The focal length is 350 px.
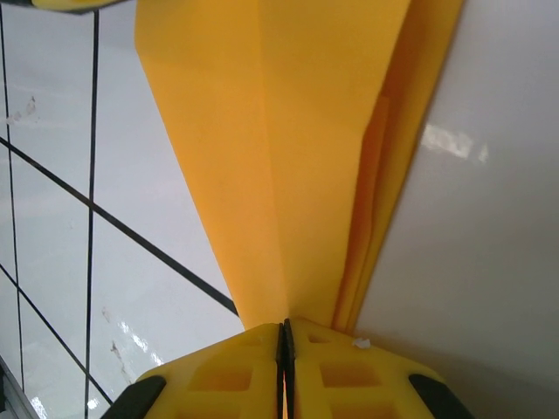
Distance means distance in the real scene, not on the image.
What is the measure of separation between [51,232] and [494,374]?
0.674 ft

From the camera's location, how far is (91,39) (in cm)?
13.3

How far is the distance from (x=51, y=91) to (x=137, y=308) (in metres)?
0.11

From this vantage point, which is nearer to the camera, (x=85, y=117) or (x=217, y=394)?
(x=217, y=394)

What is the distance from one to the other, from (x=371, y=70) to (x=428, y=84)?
11mm

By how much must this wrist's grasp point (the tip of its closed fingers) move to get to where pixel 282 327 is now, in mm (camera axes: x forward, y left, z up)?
(-8, 1, 6)

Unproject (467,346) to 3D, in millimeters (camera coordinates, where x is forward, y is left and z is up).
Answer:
(69, -38, -27)

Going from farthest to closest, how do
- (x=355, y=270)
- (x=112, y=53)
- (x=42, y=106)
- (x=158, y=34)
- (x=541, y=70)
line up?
(x=42, y=106) → (x=112, y=53) → (x=158, y=34) → (x=355, y=270) → (x=541, y=70)

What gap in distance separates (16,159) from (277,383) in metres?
0.22

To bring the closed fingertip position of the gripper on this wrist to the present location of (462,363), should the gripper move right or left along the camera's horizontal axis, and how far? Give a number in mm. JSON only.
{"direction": "right", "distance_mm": 35}

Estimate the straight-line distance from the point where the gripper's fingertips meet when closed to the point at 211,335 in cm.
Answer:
3.5

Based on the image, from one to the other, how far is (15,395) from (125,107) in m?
0.30

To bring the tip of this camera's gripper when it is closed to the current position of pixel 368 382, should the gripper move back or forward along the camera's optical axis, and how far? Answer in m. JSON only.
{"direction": "back", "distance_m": 0.026}

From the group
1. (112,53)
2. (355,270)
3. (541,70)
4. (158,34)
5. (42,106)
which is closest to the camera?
(541,70)

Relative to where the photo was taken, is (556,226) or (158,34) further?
(158,34)

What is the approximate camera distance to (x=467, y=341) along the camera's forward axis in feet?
0.23

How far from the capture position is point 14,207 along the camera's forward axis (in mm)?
217

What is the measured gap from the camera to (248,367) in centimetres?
6.9

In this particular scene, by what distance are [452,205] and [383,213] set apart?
0.044ft

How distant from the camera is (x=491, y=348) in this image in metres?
0.07

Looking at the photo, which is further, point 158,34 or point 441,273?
point 158,34

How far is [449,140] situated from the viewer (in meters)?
0.07

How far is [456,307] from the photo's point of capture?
69 mm

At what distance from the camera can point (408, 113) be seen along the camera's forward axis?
0.218 ft

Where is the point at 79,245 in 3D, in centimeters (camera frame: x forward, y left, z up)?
(16.7, 9.7, -1.6)

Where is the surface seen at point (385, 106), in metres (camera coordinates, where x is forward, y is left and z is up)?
(0.068, -0.021, 0.021)

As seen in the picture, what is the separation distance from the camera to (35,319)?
0.23 meters
